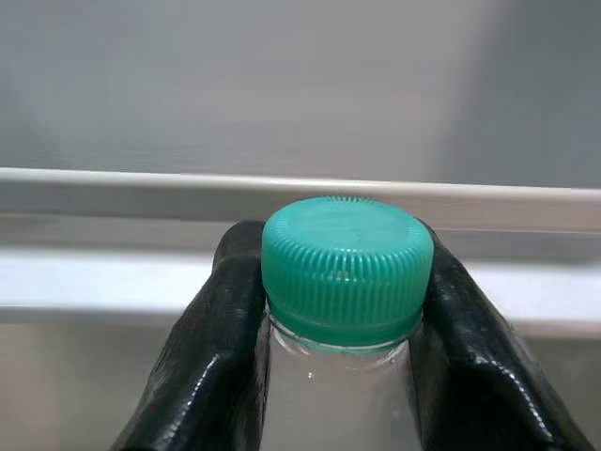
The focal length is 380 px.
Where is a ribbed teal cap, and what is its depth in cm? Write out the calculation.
Position in the image: (347, 260)
Opposite edges: (262, 267), (428, 275)
Span in pixels = √((428 - 262)² + (275 - 267)²) = 166 px
Real span ≈ 2.9 cm
Depth = focal length × real span / span in pixels = 380 × 2.9 / 166 = 6.6 cm
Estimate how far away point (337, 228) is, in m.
0.070
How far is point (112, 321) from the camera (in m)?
0.120
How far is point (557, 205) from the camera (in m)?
0.108
